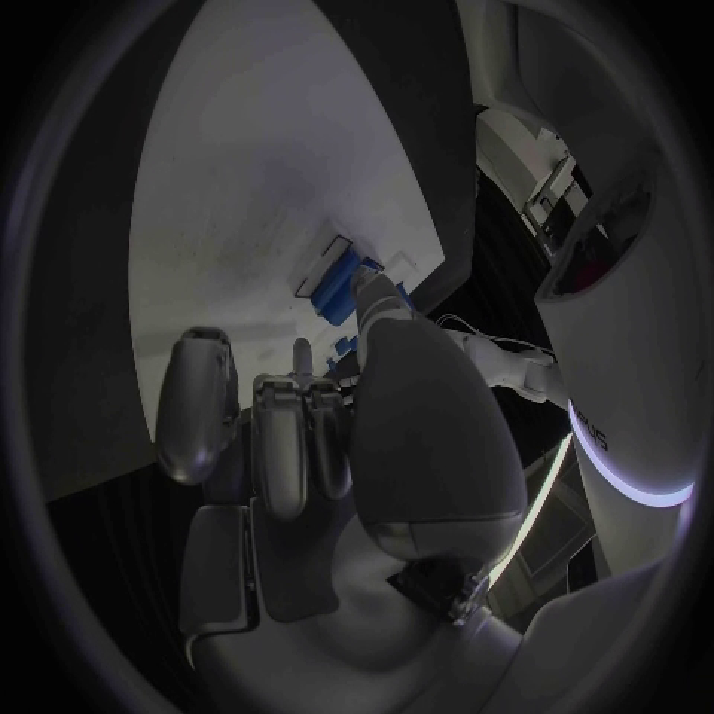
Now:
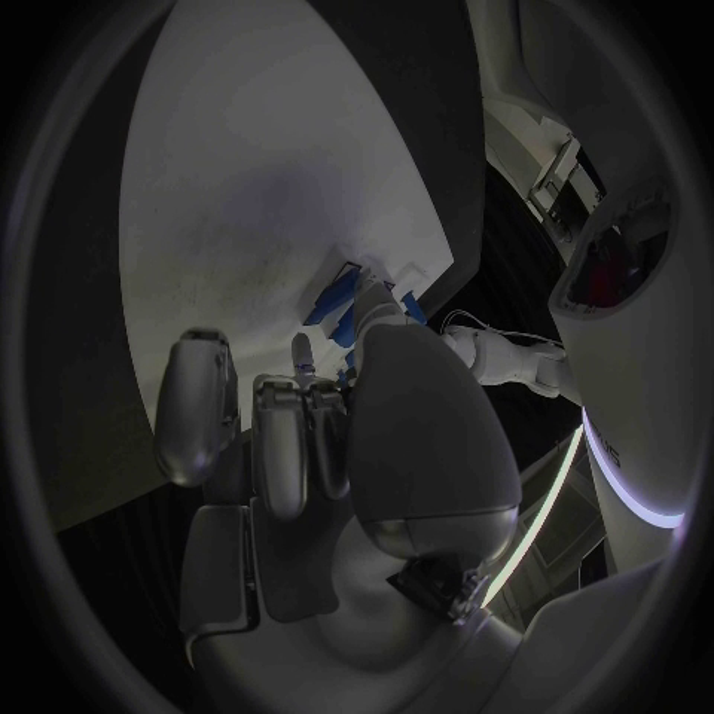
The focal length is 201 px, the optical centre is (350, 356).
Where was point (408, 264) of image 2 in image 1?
[398, 252]
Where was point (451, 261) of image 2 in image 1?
[442, 258]
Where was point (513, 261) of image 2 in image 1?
[506, 271]
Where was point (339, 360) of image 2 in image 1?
[330, 346]
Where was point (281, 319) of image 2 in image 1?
[275, 287]
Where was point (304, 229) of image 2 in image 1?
[301, 200]
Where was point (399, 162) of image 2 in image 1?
[391, 149]
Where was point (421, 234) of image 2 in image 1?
[412, 224]
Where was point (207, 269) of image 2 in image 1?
[210, 224]
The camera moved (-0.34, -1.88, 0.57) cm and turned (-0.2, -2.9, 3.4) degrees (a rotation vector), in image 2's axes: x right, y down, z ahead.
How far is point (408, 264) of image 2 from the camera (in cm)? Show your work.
In image 1: (398, 252)
Lens distortion: too large to triangulate
Depth ≈ 21.4 cm
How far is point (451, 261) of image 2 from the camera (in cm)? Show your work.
In image 1: (442, 258)
Lens distortion: too large to triangulate
Depth ≈ 29.7 cm
